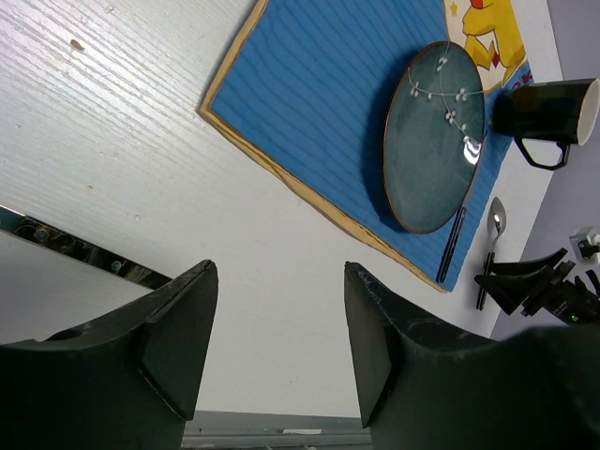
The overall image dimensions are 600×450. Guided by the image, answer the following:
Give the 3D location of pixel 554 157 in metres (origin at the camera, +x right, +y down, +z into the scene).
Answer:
(0.561, -0.154, 0.781)

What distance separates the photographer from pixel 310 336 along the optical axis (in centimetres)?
39.0

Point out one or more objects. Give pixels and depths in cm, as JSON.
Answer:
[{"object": "plate", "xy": [436, 135], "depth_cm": 44.2}]

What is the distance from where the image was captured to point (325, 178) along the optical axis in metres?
0.341

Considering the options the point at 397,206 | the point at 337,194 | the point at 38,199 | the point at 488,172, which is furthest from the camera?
the point at 488,172

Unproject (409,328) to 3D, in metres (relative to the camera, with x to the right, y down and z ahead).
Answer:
(0.025, 0.022, 0.079)

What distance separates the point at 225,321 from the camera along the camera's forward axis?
0.313 m

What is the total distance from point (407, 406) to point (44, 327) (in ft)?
0.773

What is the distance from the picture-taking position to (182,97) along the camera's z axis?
24.6 cm

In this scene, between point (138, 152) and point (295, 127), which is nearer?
point (138, 152)

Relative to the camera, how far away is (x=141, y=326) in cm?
8.1

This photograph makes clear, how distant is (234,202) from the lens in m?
0.292

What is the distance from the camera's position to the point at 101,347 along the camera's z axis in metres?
0.063

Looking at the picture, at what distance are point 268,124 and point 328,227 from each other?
0.416 ft

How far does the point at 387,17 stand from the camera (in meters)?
0.349

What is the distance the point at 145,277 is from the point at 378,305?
0.200 meters

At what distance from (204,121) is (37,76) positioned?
10.0 cm

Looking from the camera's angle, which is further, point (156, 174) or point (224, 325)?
point (224, 325)
